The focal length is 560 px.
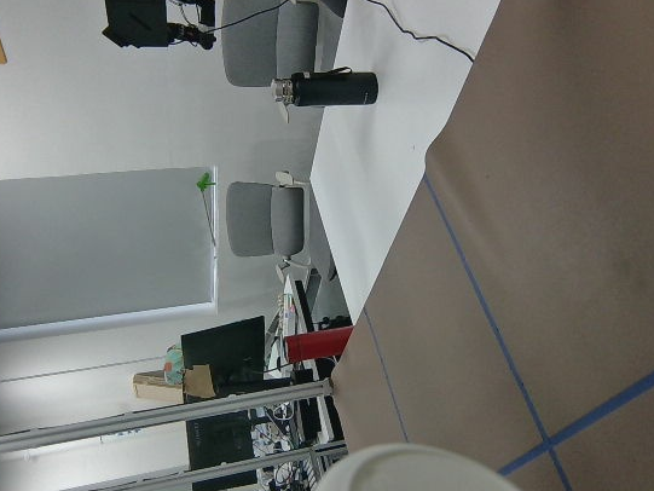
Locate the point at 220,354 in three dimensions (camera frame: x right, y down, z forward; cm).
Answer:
(-40.9, 42.1, 216.0)

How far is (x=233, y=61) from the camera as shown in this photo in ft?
8.36

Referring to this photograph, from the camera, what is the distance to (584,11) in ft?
1.61

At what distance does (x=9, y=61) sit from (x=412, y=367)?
2494 mm

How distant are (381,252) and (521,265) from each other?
0.69m

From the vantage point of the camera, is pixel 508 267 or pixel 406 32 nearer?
pixel 508 267

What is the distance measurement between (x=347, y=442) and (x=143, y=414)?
1.604ft

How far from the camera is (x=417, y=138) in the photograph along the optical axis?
1064mm

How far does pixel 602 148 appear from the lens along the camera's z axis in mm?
489

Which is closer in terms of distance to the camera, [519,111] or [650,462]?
[650,462]

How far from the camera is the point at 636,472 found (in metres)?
0.49

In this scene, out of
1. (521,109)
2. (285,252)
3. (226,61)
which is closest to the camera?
(521,109)

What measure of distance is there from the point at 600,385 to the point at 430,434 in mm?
425

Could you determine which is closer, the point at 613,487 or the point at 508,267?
the point at 613,487

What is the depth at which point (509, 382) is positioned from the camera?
0.67m

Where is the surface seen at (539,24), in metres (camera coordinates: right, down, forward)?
(0.211, -0.219, 0.548)

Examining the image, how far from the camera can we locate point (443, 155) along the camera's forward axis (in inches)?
29.83

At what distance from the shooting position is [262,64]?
2611 millimetres

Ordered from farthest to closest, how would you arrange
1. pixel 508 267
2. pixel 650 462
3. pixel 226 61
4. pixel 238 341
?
pixel 226 61, pixel 238 341, pixel 508 267, pixel 650 462

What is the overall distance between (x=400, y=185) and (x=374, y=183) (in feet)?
0.49

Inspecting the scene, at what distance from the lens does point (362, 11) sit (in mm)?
1263

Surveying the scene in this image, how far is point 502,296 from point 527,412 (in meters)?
0.14

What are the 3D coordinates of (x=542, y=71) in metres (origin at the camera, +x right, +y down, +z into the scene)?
(0.214, -0.173, 0.553)
